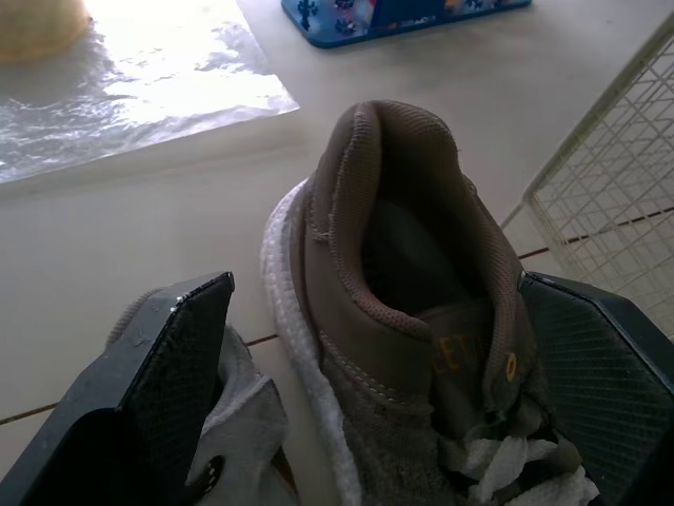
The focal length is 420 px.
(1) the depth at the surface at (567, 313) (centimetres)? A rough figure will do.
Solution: Depth: 8 cm.
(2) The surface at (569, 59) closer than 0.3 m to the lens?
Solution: no
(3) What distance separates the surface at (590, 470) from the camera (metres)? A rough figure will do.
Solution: Estimated at 0.07 m.
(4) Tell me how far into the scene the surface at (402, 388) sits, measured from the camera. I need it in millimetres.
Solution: Around 122 mm.
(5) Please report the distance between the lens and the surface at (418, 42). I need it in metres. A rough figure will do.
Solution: 0.35 m or so.
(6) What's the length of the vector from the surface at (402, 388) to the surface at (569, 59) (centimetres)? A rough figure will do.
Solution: approx 38 cm
